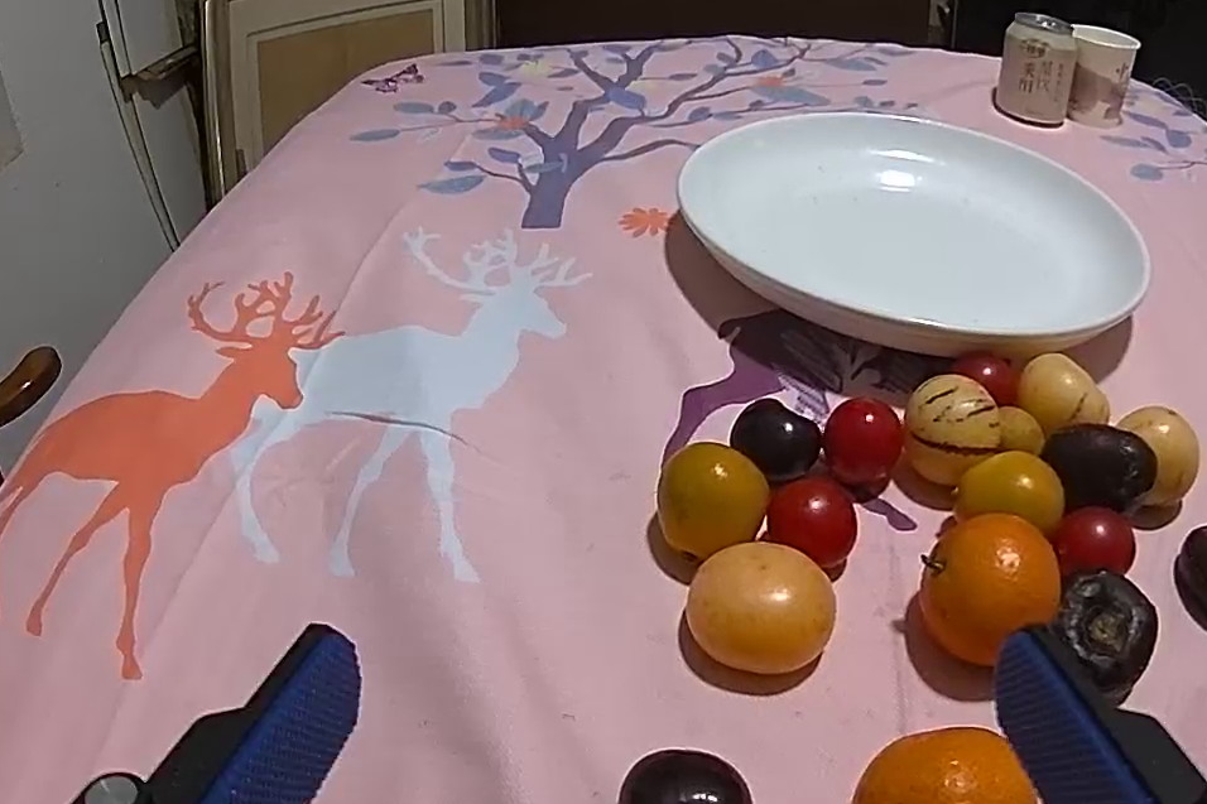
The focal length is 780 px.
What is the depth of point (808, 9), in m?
1.317
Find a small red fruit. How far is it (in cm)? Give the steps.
Pixel: (808, 511)
Endpoints: (773, 497), (855, 537)
Span in pixels = sqrt((855 - 773)^2 + (537 - 497)^2) = 91 px
Actual span: about 3.0 cm
Distance from the camera = focal length * actual span / span in pixels = 780 * 3.0 / 91 = 25.7 cm
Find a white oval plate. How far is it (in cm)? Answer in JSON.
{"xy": [899, 232], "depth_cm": 41.5}
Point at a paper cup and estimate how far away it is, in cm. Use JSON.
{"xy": [1102, 72], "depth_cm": 55.8}
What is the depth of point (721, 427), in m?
0.309
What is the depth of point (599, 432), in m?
0.307
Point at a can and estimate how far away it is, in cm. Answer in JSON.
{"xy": [1039, 49], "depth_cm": 54.3}
